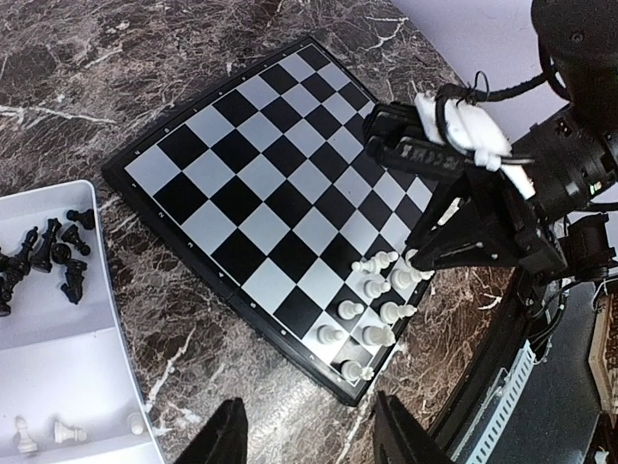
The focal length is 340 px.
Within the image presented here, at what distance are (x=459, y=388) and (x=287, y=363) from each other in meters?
0.214

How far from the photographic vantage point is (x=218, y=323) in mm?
252

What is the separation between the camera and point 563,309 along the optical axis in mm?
445

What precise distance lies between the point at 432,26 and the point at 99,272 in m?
0.662

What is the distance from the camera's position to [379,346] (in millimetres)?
288

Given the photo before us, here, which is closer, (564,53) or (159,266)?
(564,53)

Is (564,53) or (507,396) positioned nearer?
(564,53)

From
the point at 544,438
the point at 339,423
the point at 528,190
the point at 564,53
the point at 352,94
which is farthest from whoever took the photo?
the point at 544,438

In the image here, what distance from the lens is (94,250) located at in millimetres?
221

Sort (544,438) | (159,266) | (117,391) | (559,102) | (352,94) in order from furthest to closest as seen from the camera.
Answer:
(559,102), (544,438), (352,94), (159,266), (117,391)

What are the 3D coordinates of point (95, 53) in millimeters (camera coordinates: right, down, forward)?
(-207, -174, 258)

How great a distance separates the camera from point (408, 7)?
1.792 feet

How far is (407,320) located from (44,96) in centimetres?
39.7

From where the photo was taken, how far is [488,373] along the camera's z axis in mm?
363

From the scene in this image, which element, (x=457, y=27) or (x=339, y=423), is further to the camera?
(x=457, y=27)

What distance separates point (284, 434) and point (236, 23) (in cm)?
42.1

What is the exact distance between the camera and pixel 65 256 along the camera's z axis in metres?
0.205

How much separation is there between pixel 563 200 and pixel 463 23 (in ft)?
1.735

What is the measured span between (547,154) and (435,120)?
7.4 centimetres

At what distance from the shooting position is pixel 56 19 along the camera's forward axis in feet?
0.802

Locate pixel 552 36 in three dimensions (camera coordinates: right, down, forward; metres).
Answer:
(0.097, -0.077, 0.097)

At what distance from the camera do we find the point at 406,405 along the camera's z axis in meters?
0.303

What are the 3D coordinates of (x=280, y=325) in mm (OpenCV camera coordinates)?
(-22, 72, 256)
